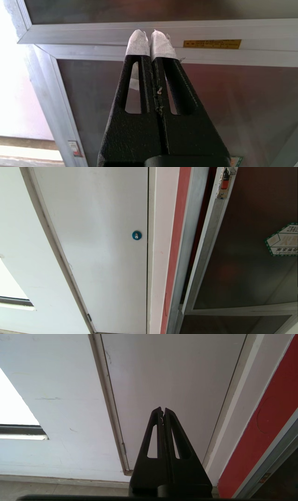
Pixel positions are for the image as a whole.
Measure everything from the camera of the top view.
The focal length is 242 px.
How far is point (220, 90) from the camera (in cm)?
43.9
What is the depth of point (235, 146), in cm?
55.5
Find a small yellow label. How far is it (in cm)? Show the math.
Position in the image: (212, 44)
Opposite edges: (183, 44), (240, 44)
Apparent span = 240 - 183 = 57 px
Real span: about 8.7 cm
Distance = focal length * real span / apparent span = 242 * 8.7 / 57 = 36.9 cm
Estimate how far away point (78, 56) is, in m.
0.43
